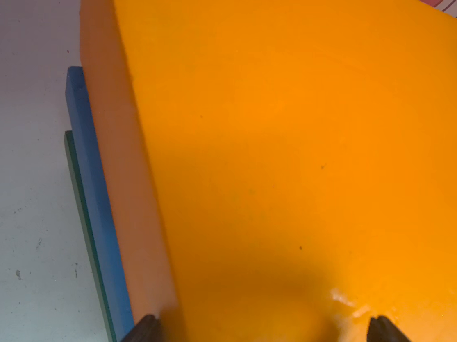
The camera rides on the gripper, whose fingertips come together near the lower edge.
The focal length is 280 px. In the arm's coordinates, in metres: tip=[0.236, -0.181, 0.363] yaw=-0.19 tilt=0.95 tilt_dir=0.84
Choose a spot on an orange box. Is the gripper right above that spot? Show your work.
Orange box: pixel (314, 187)
Where the gripper would land: (261, 331)
Error right in the picture ≈ 0.016 m
Error up in the picture ≈ 0.048 m
Picture right, in the arm's axes = (cos(yaw), sin(yaw)) = (cos(-0.19), sin(-0.19)) = (0.982, -0.189)
Picture up, in the arm's axes = (-sin(yaw), cos(yaw)) = (0.189, 0.982)
Move = error right · picture right + error up · picture up = 0.016 · (0.982, -0.189) + 0.048 · (0.189, 0.982) = (0.025, 0.044) m
New position = tip + move = (0.236, -0.181) + (0.025, 0.044) = (0.261, -0.137) m
Length of the move = √(0.025² + 0.044²) = 0.051 m
Lined up (within 0.02 m)? 0.051 ≥ 0.02, so no
